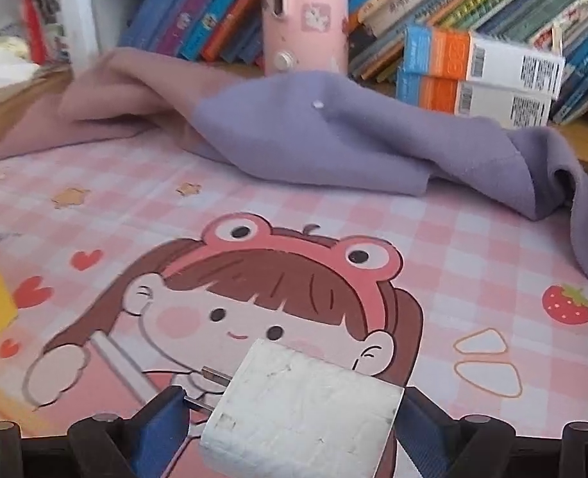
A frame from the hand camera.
Input: Between point [386, 155] and point [51, 369], which is at greater depth? Return JSON.
Output: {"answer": "point [386, 155]"}
Input: How far back from the lens is point [394, 178], in cm? Return JSON.
Output: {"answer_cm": 37.1}
Input: Which one's further back, point [137, 296] or point [32, 471]? Return JSON.
Output: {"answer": "point [137, 296]"}
Input: Using depth, how far is point [277, 464] from point [137, 296], in cm? Return JSON.
Output: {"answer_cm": 20.3}
Input: Distance from point [32, 471] to point [488, 115], in cm? Return JSON.
Output: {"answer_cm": 43.4}
Input: Camera-to-point [488, 115] range, in cm? Return JSON.
Output: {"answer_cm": 40.7}
